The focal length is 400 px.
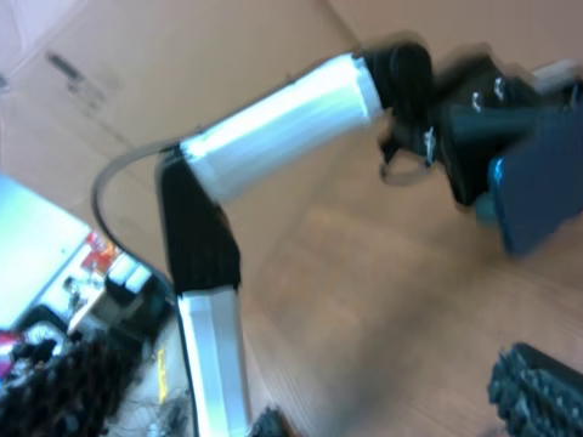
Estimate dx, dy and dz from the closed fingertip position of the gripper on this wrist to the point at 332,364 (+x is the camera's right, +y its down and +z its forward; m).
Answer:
(0.058, 0.192, 0.511)

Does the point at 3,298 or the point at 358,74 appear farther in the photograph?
the point at 3,298

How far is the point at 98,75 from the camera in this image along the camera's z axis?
2.761 ft

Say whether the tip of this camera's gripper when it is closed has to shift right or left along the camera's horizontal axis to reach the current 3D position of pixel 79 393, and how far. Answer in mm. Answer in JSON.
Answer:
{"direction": "left", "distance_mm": 47}

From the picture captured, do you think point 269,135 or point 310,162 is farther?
point 310,162

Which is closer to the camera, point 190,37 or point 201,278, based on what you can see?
point 201,278

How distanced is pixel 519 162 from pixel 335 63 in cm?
18.6

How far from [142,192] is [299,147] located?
65.0 centimetres

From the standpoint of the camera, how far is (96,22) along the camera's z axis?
81.5 cm

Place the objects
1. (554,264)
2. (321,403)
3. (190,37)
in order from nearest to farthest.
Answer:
(554,264), (321,403), (190,37)

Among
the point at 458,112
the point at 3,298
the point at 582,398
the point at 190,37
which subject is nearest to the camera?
the point at 582,398

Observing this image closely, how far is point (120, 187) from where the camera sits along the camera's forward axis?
890 mm

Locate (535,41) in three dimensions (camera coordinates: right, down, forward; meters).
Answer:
(0.412, -0.299, 0.634)

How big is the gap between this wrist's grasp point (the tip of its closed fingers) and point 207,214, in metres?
0.260

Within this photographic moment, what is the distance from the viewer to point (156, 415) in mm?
2851

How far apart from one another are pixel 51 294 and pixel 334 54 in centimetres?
389.6

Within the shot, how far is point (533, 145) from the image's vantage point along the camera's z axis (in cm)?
22.2

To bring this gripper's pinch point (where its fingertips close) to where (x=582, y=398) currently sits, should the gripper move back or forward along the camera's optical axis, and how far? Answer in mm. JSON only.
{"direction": "back", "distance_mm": 29}

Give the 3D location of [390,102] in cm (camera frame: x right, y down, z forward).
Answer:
(9.1, -10.6, 35.5)

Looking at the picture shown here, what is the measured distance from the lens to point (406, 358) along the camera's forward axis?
0.506 metres

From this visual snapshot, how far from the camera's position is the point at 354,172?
91.2 centimetres

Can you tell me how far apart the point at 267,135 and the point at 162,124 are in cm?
63.7

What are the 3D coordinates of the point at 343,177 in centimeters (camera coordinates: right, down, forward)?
(12.5, -9.7, 93.9)

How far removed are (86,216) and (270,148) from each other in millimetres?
705

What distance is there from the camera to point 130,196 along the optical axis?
35.47 inches

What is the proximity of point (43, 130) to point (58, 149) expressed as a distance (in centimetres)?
4.6

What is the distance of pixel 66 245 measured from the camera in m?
3.930
